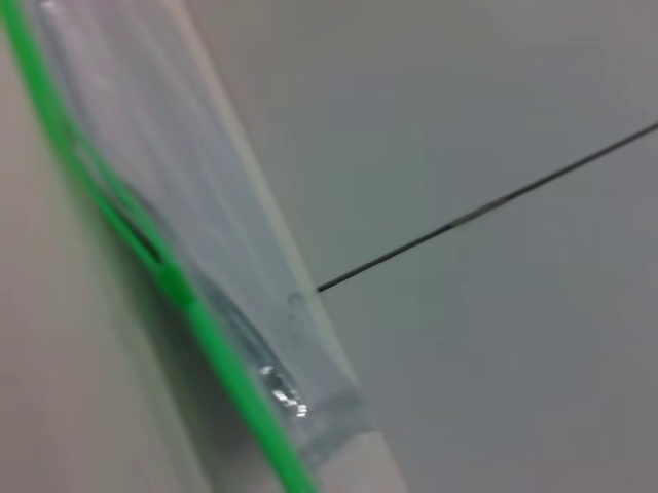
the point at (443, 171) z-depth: 43.8cm
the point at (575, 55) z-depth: 43.8cm
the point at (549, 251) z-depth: 42.4cm
